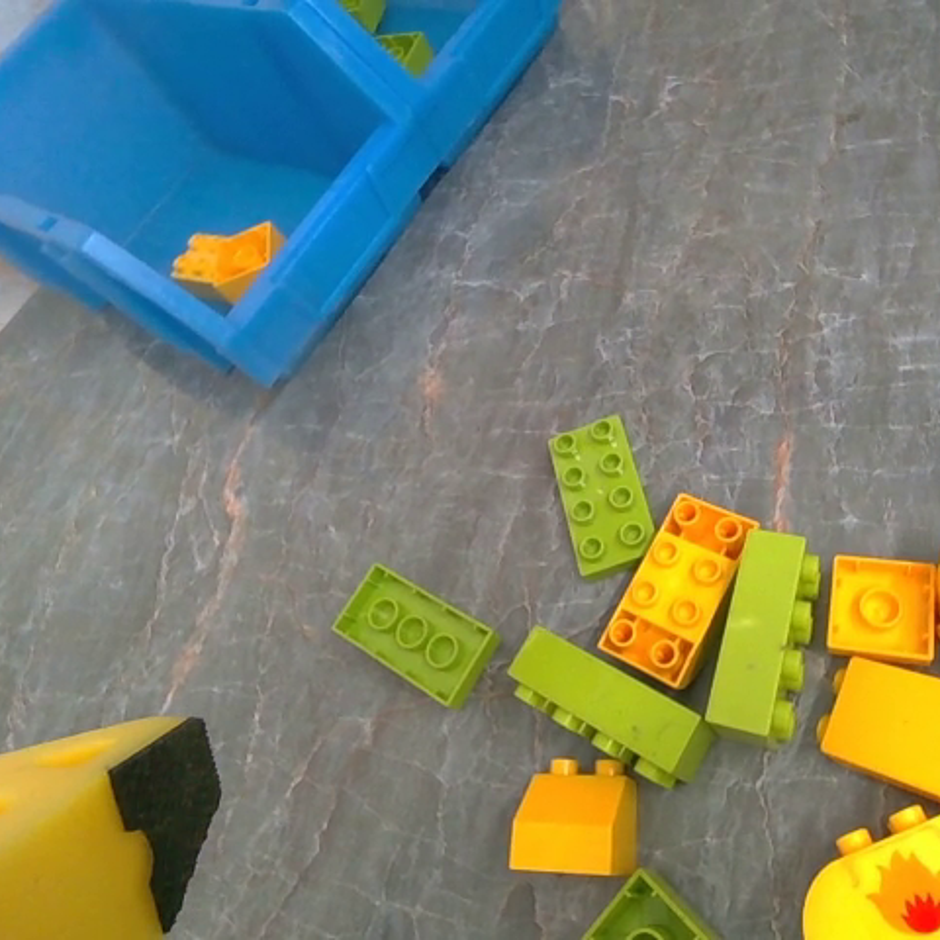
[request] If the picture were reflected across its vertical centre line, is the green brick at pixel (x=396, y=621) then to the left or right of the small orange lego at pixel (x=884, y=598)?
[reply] right
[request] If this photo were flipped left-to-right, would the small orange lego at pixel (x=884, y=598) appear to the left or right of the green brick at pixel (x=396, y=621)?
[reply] left
